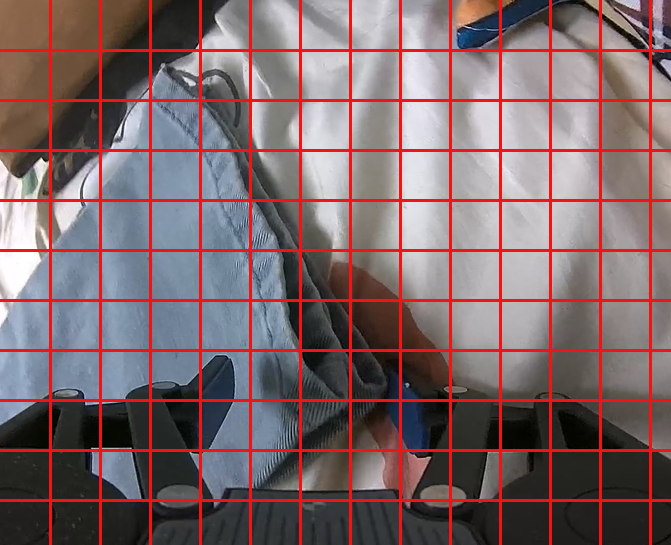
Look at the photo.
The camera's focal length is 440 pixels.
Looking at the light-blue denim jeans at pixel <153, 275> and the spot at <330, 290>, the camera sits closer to the spot at <330, 290>.
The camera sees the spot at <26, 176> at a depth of thirty-six centimetres.
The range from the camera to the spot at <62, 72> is twenty-four centimetres.
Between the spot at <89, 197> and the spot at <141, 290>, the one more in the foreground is the spot at <141, 290>.
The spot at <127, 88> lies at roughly twenty-seven centimetres from the camera.
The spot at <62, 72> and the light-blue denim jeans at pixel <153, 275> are sixteen centimetres apart.
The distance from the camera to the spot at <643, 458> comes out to six centimetres.
